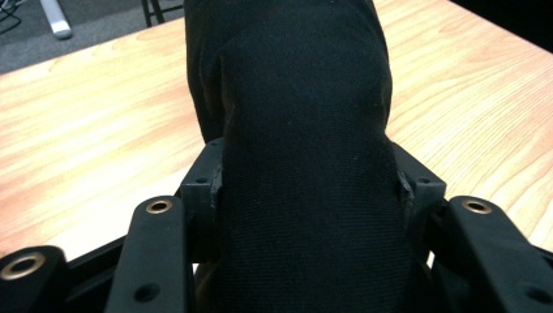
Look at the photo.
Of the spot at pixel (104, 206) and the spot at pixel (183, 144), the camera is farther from the spot at pixel (183, 144).
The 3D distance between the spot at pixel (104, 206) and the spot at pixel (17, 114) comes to 13.1 centimetres.
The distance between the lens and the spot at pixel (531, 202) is 22.1 centimetres.
